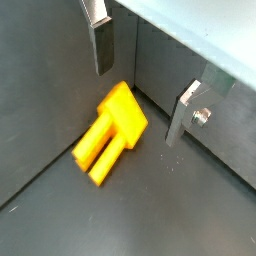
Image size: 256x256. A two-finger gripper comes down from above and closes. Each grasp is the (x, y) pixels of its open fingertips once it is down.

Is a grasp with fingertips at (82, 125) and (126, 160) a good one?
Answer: Yes

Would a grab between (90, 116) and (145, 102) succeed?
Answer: Yes

